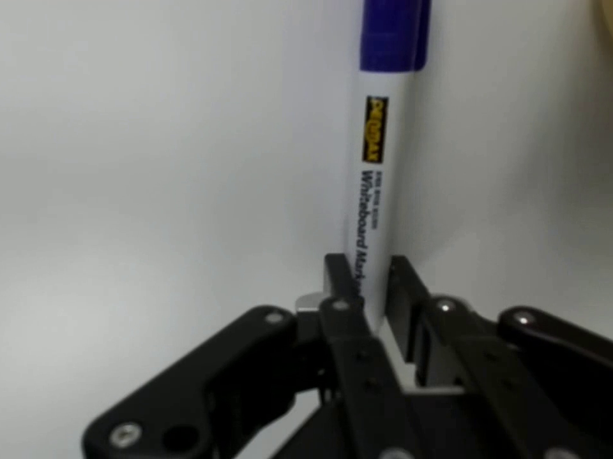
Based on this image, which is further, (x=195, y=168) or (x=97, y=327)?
(x=97, y=327)

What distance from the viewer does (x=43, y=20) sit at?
0.14 m

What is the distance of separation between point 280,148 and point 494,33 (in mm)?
76

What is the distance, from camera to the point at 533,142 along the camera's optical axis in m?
0.16

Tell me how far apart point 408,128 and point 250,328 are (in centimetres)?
8.6

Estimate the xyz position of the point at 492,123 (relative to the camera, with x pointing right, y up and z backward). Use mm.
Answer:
(62, 36, -161)

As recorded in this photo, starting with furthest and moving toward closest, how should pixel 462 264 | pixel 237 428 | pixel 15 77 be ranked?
pixel 462 264
pixel 15 77
pixel 237 428

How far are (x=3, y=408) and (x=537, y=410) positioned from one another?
0.23 meters

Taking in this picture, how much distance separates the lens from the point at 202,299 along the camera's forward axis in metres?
0.19

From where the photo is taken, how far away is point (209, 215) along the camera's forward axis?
173 mm

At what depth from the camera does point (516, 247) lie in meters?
0.18

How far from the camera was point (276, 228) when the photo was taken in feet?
0.58

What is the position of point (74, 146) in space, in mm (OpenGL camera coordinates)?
(-81, 29, -160)

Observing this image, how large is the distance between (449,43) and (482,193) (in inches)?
2.14

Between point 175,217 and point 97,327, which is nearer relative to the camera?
point 175,217

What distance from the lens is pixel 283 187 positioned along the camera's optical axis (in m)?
0.17

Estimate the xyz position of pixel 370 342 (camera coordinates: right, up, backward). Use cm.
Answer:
(1.4, -2.5, -10.4)

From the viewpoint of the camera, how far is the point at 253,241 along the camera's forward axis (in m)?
0.18

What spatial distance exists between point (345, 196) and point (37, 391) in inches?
6.59

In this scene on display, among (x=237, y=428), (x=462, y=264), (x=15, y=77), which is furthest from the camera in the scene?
(x=462, y=264)

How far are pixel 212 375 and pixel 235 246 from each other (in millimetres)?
86

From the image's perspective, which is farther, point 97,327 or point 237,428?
point 97,327

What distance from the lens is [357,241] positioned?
15.1 cm
